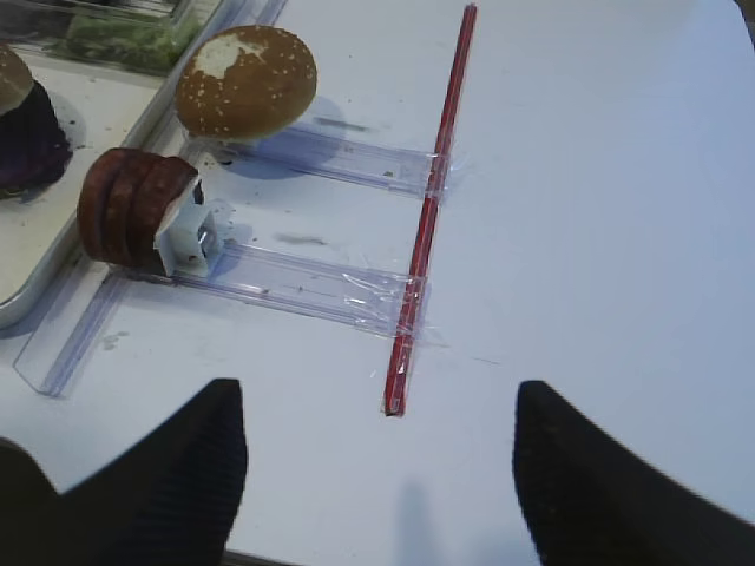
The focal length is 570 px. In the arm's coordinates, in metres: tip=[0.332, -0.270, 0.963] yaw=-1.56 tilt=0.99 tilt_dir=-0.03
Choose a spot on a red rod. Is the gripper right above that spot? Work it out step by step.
Red rod: at (399, 364)
Going straight down, the gripper lands at: (354, 557)
Error right in the image ≈ 0.022 m
Error up in the image ≈ 0.095 m
Image right, in the arm's axes = (cos(yaw), sin(yaw)) = (cos(-1.56), sin(-1.56)) = (0.011, -1.000)
Image up, in the arm's axes = (-sin(yaw), cos(yaw)) = (1.000, 0.011)
Move = error right * image right + error up * image up = 0.022 * (0.011, -1.000) + 0.095 * (1.000, 0.011) = (0.095, -0.021) m
Target = tip + move = (0.332, -0.270) + (0.095, -0.021) = (0.427, -0.291) m
Distance to move = sqrt(0.095^2 + (-0.021)^2) = 0.097 m
Lined up (within 0.02 m)? 0.097 >= 0.02, so no
